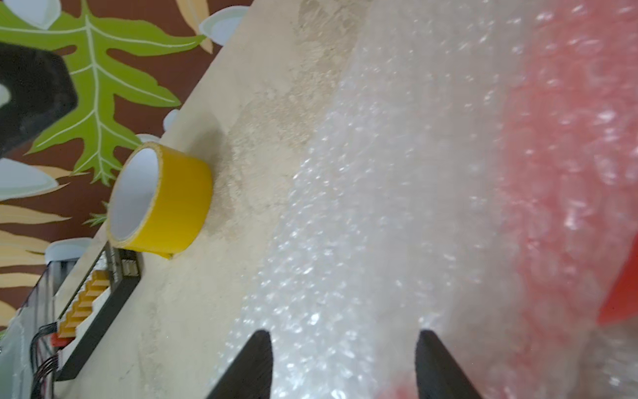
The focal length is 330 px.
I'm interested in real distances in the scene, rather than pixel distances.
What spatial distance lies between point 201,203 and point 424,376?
0.26 m

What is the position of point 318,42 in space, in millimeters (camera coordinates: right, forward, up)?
(0, 274, 127)

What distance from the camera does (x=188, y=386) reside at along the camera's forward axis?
0.912ft

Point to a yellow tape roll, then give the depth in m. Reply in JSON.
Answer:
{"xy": [161, 199], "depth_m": 0.283}

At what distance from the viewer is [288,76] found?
0.29 m

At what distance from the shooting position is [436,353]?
85mm

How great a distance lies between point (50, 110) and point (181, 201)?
0.669ft

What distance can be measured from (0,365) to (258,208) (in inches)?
20.53

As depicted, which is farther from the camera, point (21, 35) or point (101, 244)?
point (101, 244)

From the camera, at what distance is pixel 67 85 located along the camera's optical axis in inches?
3.80

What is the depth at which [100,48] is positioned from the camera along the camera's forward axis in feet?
1.23

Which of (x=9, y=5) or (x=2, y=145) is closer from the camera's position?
(x=2, y=145)

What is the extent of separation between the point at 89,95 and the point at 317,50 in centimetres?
29.9

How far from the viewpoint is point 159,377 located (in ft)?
1.00

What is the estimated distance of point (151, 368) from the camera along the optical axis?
1.026ft

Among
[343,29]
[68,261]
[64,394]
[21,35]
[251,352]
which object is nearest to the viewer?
[251,352]

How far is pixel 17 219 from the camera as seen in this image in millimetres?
458

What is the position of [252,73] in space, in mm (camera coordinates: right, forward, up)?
(-65, 324, 118)
